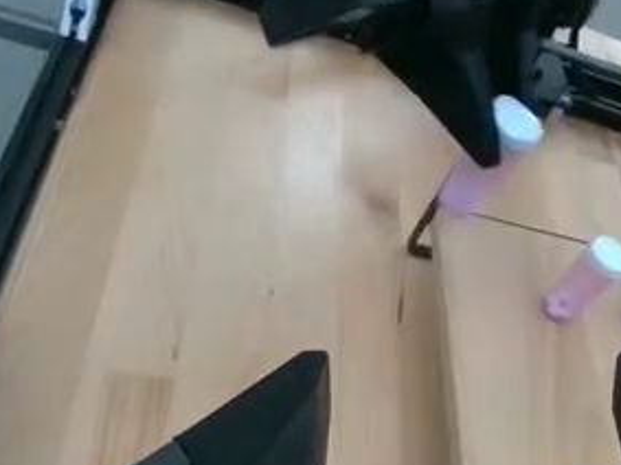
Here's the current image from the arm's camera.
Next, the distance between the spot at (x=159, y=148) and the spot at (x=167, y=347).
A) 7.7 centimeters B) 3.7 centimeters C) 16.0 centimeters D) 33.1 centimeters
C
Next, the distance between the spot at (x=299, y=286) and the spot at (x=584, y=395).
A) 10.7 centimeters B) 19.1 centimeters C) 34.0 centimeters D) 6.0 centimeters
B
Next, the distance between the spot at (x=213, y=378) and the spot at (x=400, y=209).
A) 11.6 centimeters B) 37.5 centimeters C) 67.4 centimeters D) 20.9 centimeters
D
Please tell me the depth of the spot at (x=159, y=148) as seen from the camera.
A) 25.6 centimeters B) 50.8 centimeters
B
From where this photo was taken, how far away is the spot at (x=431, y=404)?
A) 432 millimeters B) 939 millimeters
A
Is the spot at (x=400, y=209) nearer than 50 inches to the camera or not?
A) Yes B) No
A
